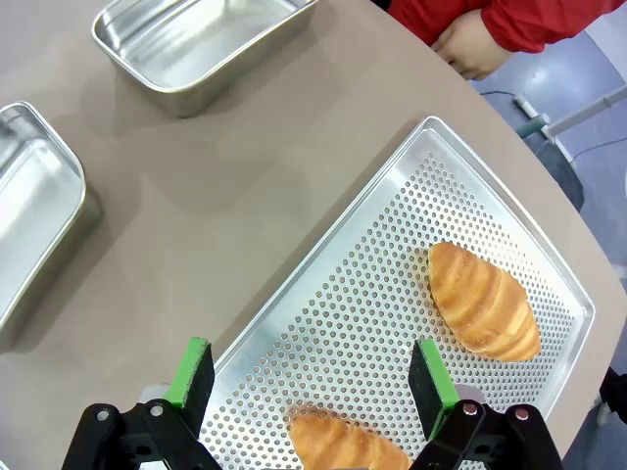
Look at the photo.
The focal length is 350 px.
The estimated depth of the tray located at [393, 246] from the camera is 286 mm.
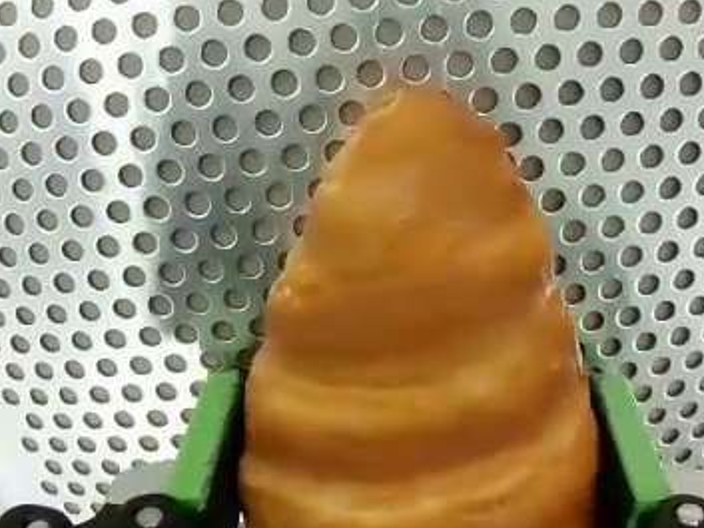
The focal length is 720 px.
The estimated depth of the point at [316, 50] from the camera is 126 mm.
